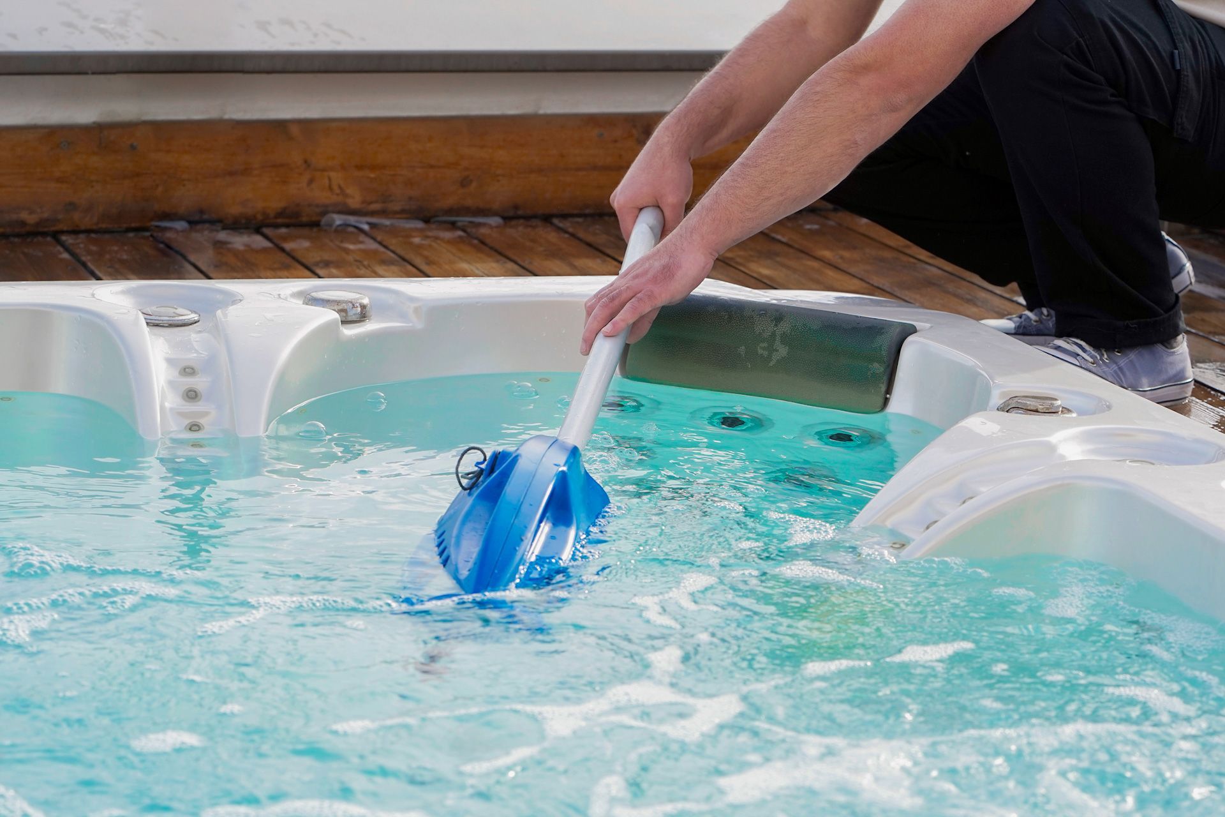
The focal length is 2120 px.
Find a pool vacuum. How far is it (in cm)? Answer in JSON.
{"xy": [536, 479], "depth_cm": 247.2}
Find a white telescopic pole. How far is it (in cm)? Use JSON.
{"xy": [607, 344], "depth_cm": 267.2}
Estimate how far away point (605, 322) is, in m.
2.70
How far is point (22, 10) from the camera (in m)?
3.84
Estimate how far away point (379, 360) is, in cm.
296.5
